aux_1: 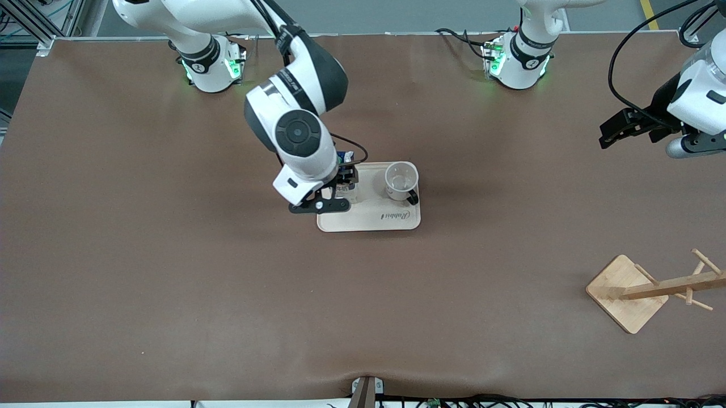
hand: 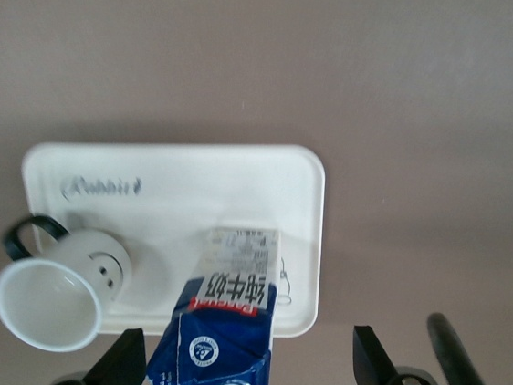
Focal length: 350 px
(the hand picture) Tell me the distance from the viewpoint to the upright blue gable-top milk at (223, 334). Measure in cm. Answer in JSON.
{"answer_cm": 21.2}
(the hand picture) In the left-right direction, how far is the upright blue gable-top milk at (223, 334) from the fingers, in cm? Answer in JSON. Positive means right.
{"right_cm": -1.8}
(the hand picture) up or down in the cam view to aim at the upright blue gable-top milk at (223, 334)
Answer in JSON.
{"answer": "down"}
